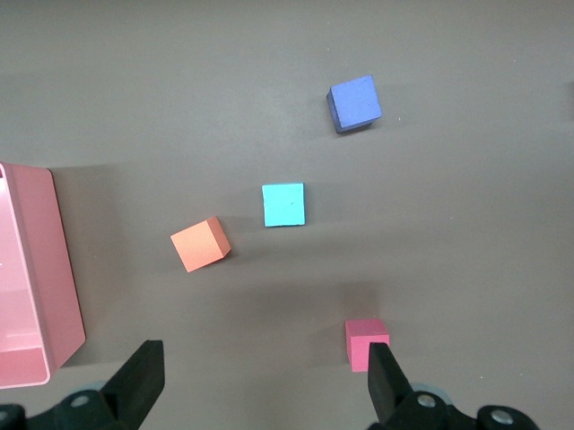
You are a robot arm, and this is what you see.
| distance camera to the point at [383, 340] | 525 mm |
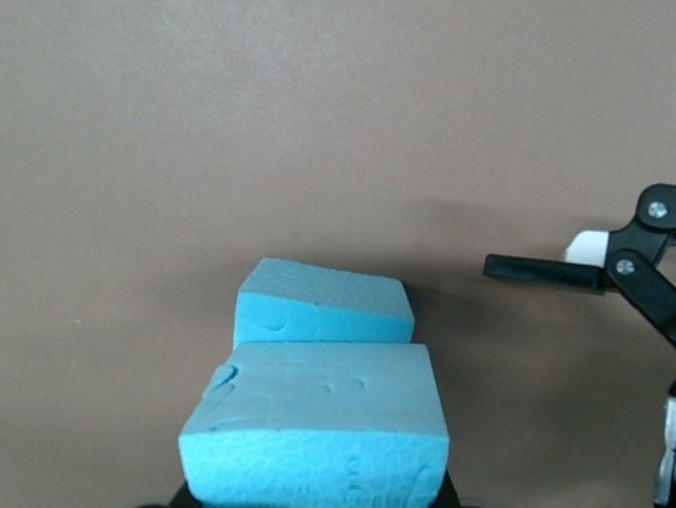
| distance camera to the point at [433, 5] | 219 mm |
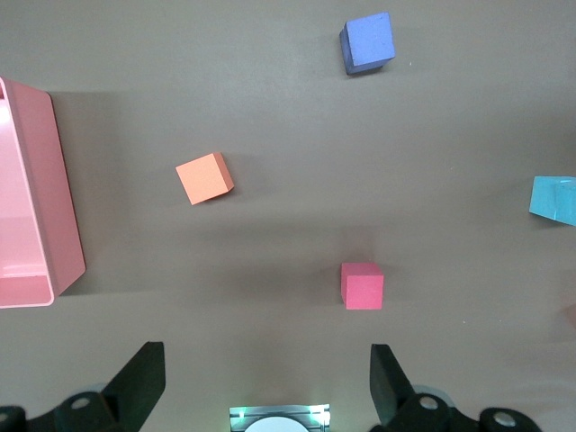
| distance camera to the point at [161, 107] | 542 mm |
